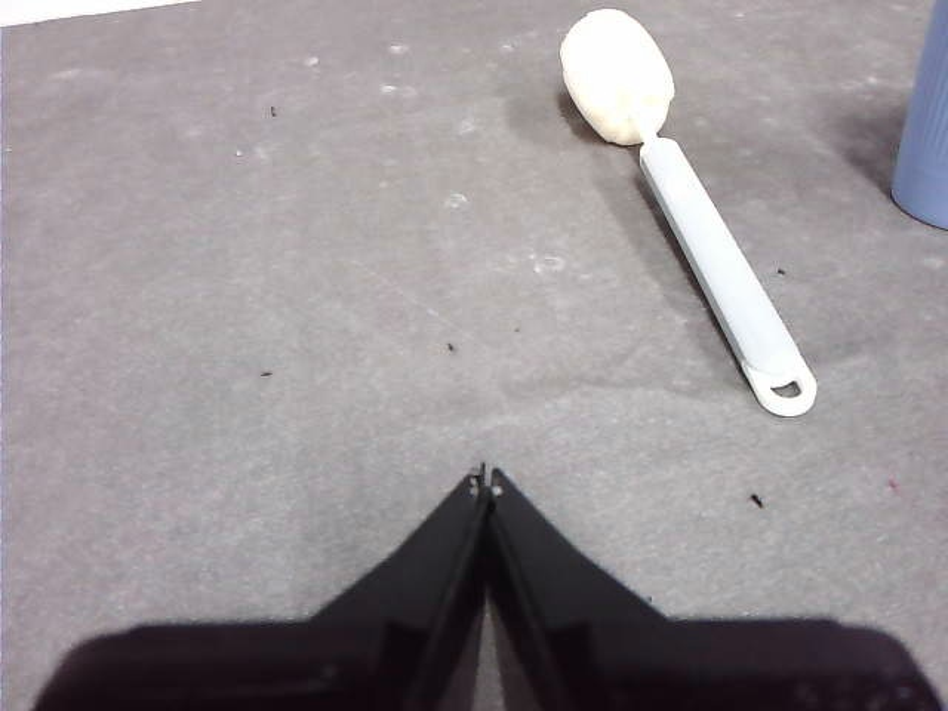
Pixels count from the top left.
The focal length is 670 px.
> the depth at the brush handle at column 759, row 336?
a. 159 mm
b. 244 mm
b
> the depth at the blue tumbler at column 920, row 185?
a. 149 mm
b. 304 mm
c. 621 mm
b
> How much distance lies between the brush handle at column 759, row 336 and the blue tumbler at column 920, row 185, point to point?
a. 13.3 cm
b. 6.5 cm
a
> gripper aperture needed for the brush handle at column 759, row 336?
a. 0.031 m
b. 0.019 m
b
